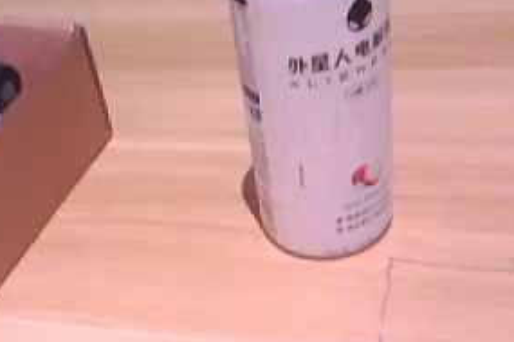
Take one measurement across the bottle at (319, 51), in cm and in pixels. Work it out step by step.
Physical span ≈ 6.3 cm
Edges: (237, 54), (391, 50)
Span in the image = √((391 - 237)² + (54 - 50)²) = 154 px
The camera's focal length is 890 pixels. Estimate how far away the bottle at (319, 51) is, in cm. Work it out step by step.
Depth = focal length × physical span / span in the image = 890 × 6.3 / 154 = 36.4 cm
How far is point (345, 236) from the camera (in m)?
0.425
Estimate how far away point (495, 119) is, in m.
0.490
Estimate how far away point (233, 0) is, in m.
0.363
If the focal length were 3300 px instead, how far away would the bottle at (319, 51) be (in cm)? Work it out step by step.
Depth = focal length × physical span / span in the image = 3300 × 6.3 / 154 = 135.0 cm
